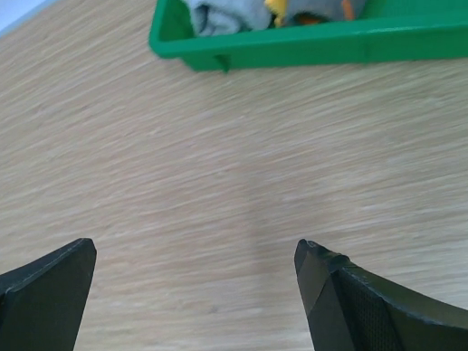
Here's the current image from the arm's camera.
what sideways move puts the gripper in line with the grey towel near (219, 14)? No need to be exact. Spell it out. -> Right nineteen millimetres
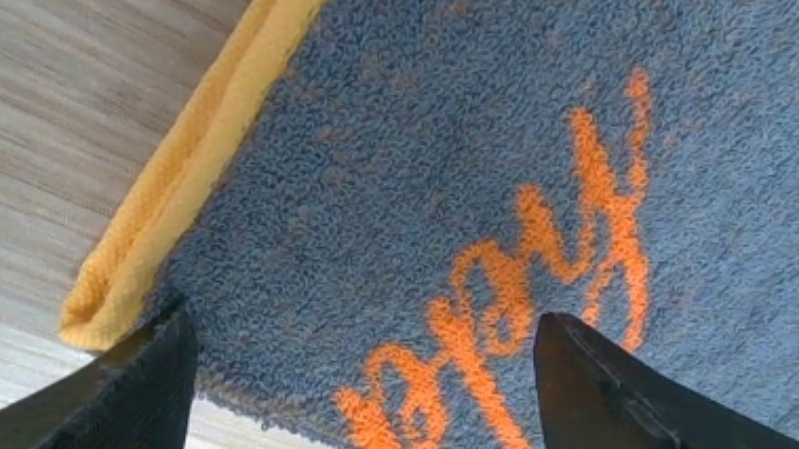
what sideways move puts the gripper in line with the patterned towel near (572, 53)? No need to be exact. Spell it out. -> Right thirty-four millimetres
